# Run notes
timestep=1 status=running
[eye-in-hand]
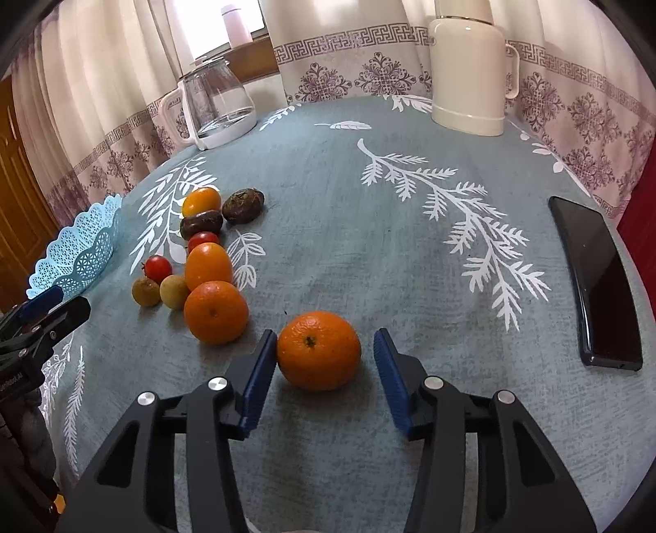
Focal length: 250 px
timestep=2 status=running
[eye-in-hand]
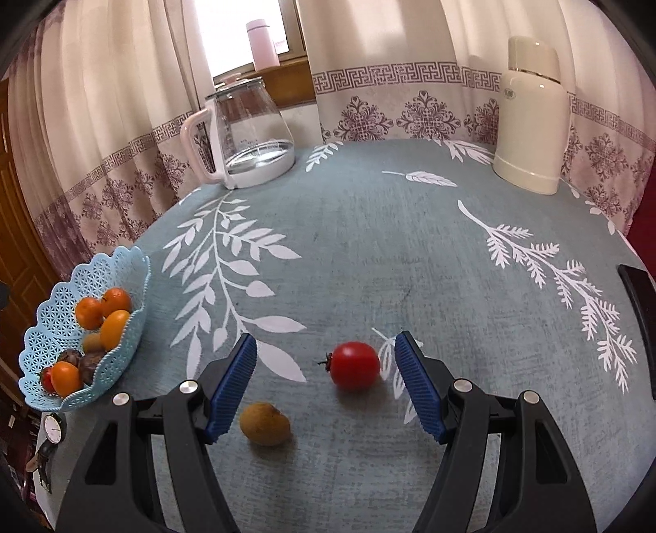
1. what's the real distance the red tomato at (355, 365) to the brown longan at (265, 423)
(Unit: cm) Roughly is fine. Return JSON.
{"result_cm": 6}
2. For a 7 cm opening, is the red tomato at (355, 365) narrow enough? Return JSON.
{"result": true}
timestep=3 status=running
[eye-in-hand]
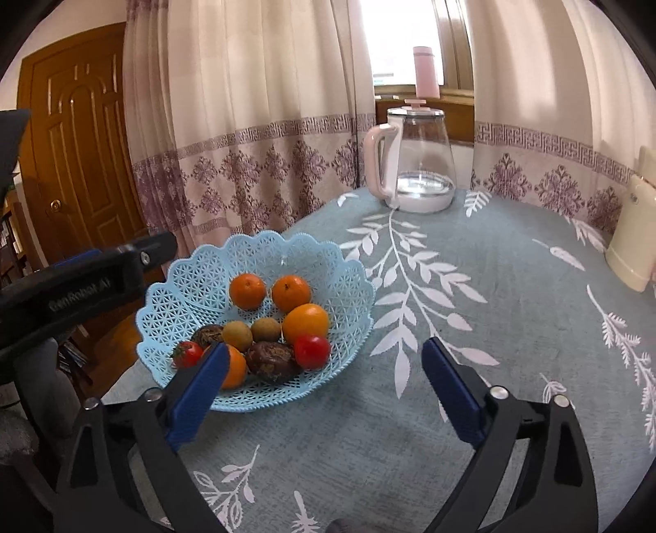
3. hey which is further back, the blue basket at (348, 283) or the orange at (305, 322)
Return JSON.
{"result": "blue basket"}
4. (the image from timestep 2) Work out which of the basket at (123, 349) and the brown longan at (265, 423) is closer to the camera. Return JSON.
{"result": "brown longan"}
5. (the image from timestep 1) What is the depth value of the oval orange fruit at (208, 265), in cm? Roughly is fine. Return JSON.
{"result_cm": 16}
